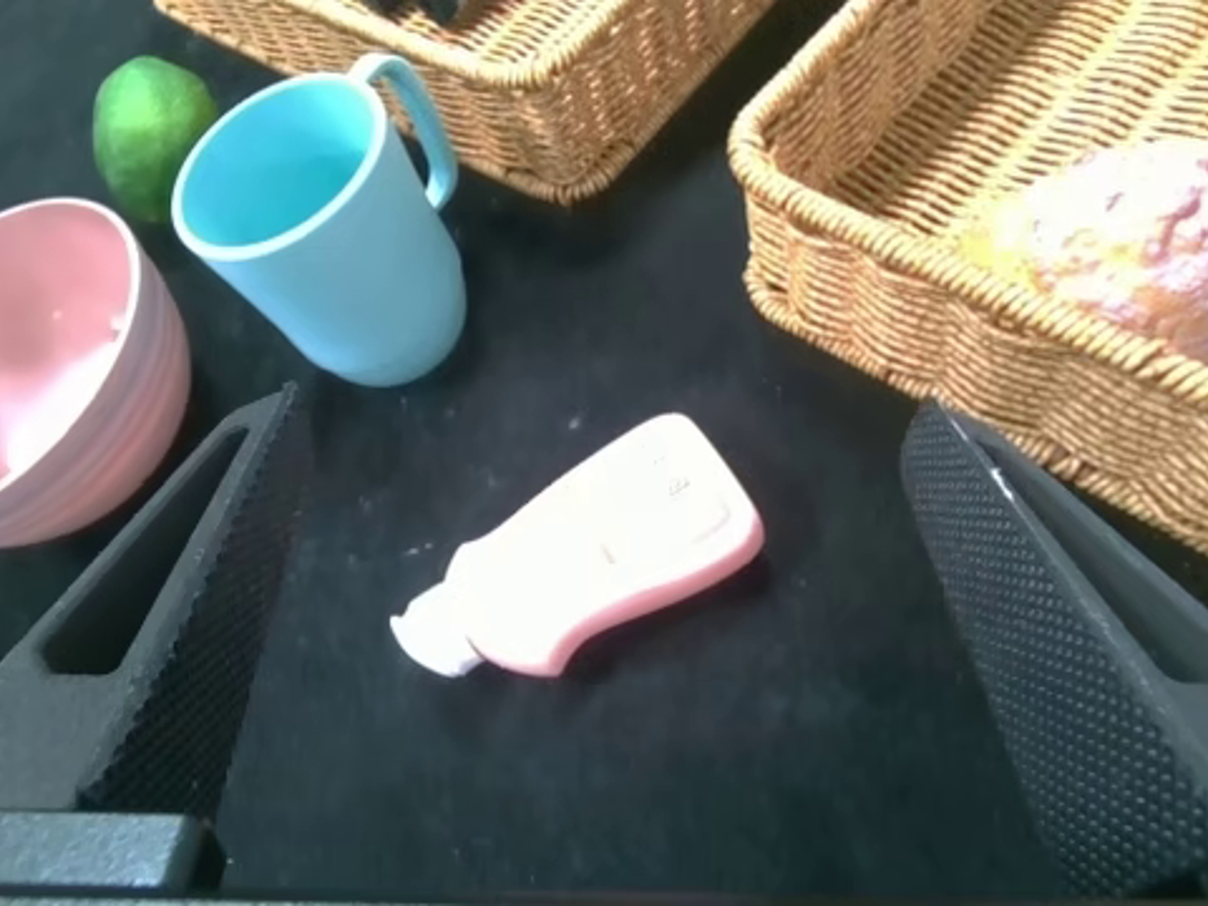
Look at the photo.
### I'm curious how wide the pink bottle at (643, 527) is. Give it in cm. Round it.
Around 5 cm

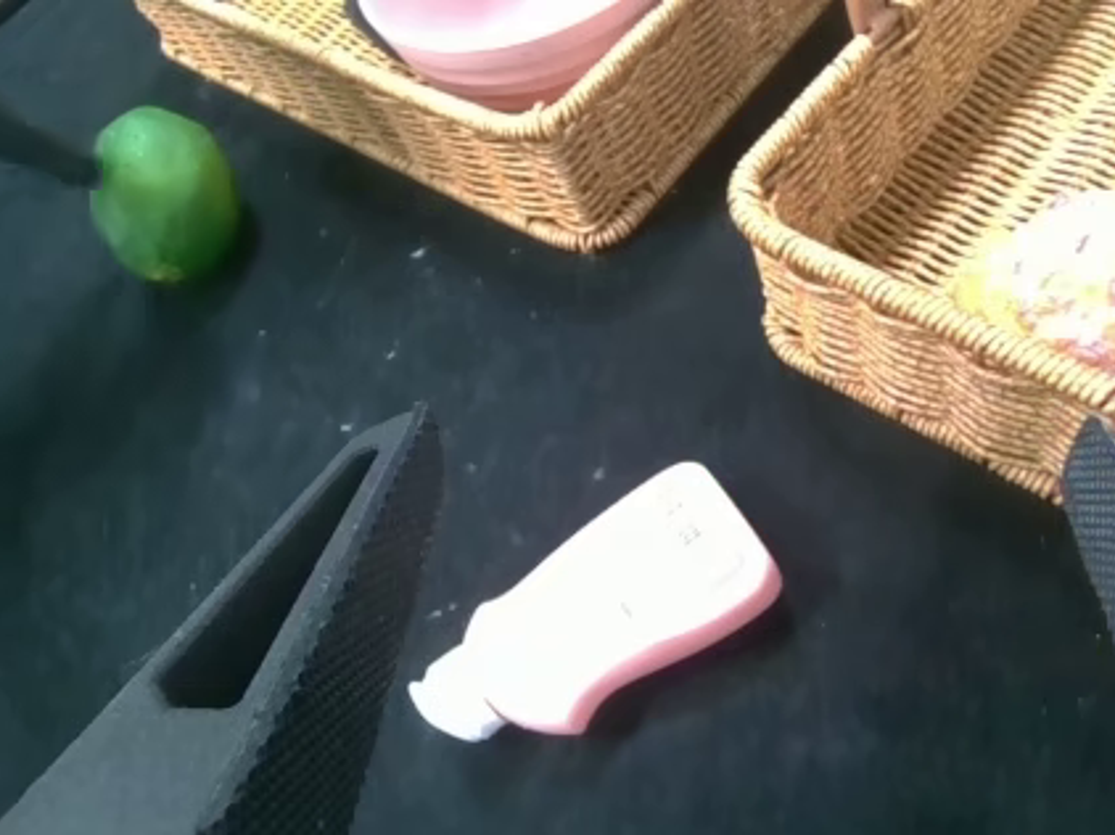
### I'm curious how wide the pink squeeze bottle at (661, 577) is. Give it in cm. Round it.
Around 5 cm

